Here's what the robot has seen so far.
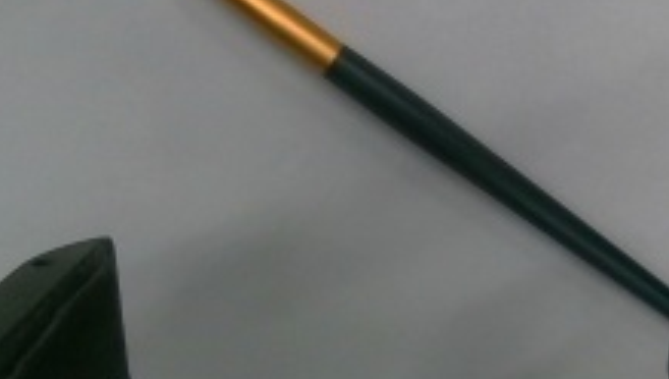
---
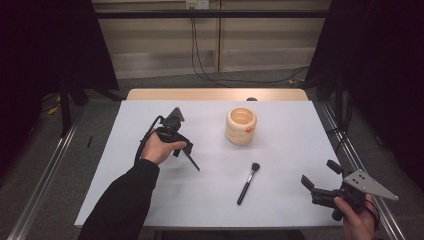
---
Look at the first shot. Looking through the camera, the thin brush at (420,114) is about 135 mm away.
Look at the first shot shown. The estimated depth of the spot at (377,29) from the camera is 137 mm.
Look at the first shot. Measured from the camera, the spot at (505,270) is 143 mm away.
